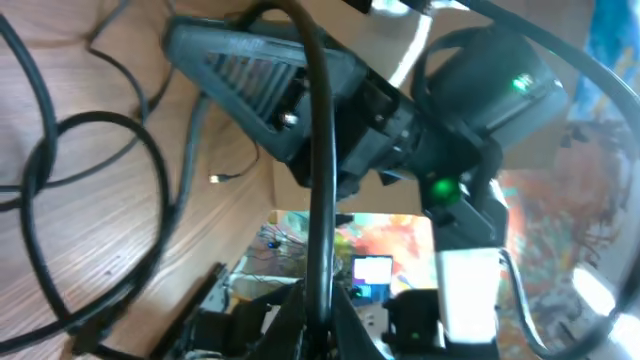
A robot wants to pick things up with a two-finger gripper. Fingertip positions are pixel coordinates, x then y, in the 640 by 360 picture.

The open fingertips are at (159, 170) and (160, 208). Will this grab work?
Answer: No

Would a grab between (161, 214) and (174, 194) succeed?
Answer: No

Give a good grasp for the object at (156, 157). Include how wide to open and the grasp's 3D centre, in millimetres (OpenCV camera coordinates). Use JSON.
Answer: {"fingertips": [[146, 191], [168, 171]], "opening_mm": 54, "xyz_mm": [-236, 0, 468]}

